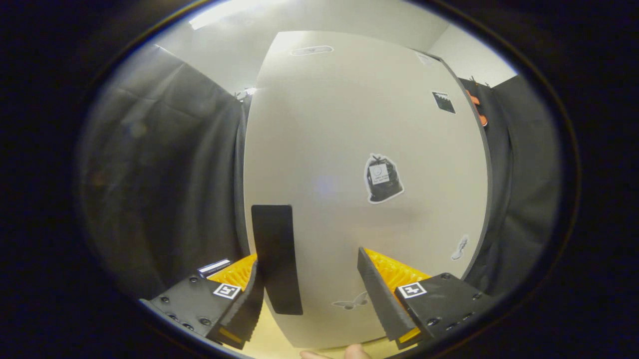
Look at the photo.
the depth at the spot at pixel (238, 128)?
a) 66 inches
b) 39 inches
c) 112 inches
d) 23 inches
b)
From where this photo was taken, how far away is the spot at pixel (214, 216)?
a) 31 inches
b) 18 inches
a)
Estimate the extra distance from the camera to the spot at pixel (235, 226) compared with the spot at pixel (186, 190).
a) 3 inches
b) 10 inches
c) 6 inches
b)
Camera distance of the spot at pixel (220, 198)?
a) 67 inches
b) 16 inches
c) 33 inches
c)
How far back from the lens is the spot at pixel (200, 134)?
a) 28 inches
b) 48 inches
a)
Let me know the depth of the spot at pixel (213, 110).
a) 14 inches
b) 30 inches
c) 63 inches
b)
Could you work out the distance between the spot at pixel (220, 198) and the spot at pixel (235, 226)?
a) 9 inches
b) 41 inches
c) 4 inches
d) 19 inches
a)
